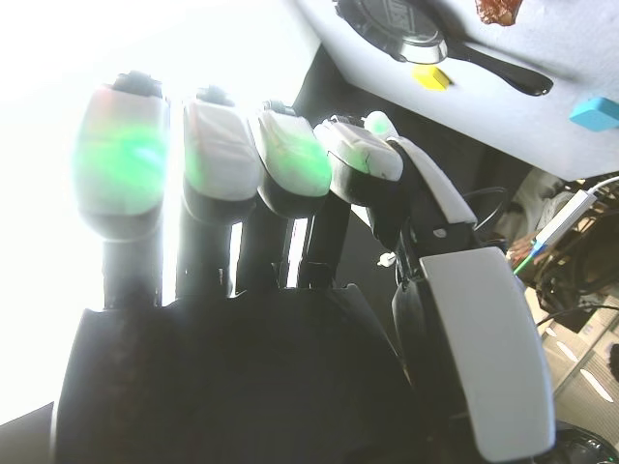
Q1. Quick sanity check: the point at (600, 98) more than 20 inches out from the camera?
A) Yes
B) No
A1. B

